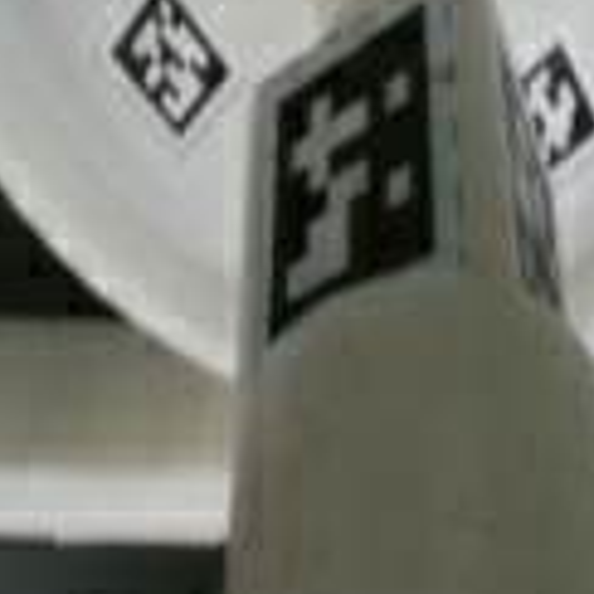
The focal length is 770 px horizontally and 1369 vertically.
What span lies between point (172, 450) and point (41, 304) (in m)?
0.05

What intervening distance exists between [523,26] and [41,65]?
0.11m

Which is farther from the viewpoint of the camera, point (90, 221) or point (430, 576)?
point (90, 221)

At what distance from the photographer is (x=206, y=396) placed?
0.746 feet

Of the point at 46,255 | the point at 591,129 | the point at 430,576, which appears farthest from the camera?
the point at 46,255

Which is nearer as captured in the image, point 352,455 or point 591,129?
point 352,455

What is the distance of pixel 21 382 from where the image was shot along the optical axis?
239 millimetres

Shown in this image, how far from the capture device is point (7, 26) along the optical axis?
0.598 ft

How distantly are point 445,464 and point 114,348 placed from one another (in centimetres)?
18.0

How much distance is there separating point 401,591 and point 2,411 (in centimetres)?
19.3

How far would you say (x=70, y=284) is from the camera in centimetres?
23.5

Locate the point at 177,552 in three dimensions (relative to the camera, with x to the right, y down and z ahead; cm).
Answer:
(-4.5, 5.4, 30.0)

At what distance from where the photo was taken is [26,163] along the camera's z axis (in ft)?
0.63

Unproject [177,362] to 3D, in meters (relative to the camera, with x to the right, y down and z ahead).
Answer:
(-0.035, 0.011, 0.233)

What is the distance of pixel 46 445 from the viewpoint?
232 mm

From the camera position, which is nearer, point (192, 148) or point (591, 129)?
point (591, 129)

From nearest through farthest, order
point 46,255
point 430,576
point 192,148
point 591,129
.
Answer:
1. point 430,576
2. point 591,129
3. point 192,148
4. point 46,255

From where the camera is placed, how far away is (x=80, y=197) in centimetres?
20.0

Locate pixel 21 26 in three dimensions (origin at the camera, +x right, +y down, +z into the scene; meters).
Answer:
(-0.062, -0.035, 0.183)

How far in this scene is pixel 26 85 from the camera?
0.19 m

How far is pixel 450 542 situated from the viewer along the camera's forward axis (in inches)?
2.76

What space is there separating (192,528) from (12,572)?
0.406 feet

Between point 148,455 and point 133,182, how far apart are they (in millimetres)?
47
